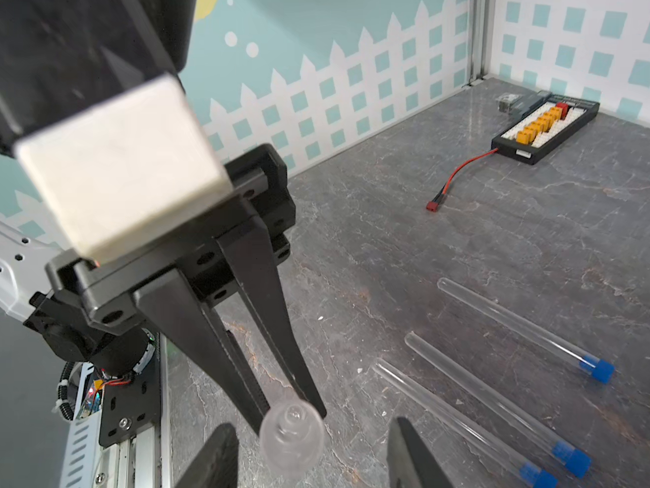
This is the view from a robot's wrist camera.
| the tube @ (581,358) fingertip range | 30 centimetres |
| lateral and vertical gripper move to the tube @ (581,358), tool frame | right by 23 centimetres, down by 11 centimetres |
